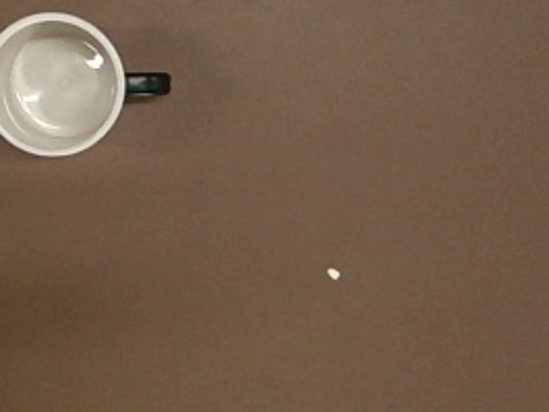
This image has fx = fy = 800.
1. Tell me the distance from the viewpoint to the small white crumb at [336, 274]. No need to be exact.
approx. 648 mm
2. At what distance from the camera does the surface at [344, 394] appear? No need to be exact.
approx. 665 mm
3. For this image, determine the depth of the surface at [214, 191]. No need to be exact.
approx. 624 mm
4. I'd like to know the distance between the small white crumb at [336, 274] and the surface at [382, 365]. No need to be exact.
approx. 84 mm
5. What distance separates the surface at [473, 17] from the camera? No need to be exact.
approx. 632 mm
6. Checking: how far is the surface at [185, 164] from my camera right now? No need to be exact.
approx. 618 mm
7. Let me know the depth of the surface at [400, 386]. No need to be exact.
approx. 670 mm
